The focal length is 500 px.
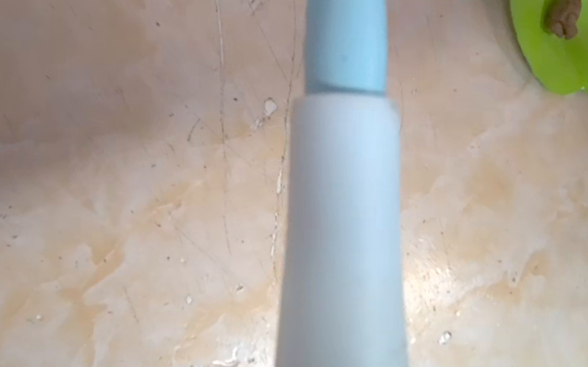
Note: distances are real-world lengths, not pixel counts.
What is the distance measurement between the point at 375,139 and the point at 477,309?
0.210m

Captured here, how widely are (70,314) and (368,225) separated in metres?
0.182

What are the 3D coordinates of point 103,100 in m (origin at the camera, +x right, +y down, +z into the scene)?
(-0.079, -0.033, 0.217)

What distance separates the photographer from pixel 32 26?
0.210 m

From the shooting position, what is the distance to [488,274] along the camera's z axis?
0.260 m

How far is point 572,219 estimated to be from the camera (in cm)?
26.8

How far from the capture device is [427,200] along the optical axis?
250 mm

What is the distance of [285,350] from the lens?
8.0 centimetres

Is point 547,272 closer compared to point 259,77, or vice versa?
point 259,77

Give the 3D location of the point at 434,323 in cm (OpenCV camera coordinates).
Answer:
(7.4, 6.8, 25.6)

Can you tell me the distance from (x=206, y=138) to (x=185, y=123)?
0.011 metres

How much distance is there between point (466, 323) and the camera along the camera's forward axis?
0.260 m

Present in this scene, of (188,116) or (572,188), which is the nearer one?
(188,116)

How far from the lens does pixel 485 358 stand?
263 millimetres

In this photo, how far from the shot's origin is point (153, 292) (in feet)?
0.745

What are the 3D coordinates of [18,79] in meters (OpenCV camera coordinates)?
(-0.110, -0.040, 0.211)

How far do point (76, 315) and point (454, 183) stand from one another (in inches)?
7.33

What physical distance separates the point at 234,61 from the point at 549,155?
17.5 cm

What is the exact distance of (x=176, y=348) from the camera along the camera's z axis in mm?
231

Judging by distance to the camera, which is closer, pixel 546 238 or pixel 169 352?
pixel 169 352

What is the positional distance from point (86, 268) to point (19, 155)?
0.167ft
